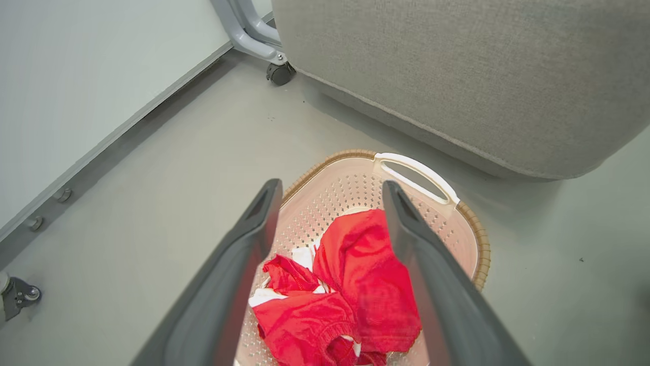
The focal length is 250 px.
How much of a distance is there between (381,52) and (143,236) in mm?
566

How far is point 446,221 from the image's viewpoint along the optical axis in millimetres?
311

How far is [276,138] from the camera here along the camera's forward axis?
57.8cm

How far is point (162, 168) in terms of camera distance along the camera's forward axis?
1.943 ft

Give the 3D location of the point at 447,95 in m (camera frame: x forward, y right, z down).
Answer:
(0.314, 0.154, -0.101)

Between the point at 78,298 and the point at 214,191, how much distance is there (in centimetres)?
33.2

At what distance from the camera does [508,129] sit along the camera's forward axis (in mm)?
292

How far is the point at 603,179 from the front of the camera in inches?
16.18

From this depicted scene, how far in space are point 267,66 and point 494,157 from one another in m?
0.623

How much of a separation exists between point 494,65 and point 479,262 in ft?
0.667

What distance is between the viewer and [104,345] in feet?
1.357

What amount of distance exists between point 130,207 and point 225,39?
0.495 m

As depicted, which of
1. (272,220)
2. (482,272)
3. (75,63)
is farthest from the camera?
(75,63)

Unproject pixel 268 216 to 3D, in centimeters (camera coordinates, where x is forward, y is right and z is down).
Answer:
(8.5, -1.9, 1.4)

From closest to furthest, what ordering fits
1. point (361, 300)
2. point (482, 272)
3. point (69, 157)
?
point (482, 272), point (361, 300), point (69, 157)

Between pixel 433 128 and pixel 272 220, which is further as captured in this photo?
pixel 433 128

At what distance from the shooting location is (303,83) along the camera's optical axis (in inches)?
25.92

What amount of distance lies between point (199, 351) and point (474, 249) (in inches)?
11.37

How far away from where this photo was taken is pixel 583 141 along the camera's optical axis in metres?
0.256

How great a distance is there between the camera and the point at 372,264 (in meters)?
0.349

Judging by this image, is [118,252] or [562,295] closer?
[562,295]

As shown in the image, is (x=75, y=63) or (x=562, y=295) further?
(x=75, y=63)

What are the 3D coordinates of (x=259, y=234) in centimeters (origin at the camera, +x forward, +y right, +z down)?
(7.8, -2.0, 1.8)
